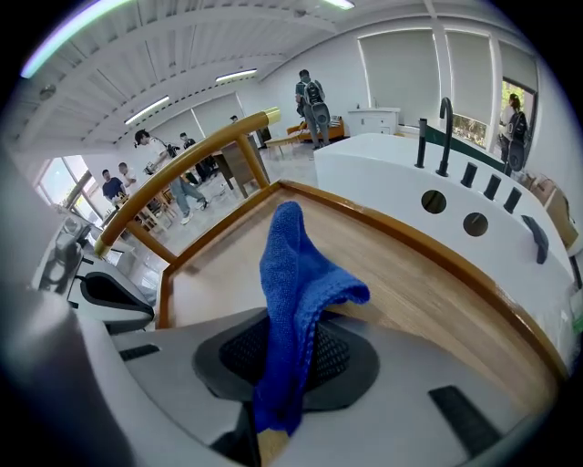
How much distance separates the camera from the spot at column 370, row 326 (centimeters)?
Roughly 6.8 centimeters.
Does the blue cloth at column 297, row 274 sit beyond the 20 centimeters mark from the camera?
no
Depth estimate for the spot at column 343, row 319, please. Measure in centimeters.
Maybe 8.0 centimeters.
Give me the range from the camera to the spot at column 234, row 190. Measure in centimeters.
Estimated at 228.1 centimeters.
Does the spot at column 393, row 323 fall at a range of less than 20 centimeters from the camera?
yes
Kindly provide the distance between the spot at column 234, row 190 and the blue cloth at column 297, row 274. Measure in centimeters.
Roughly 255.4 centimeters.
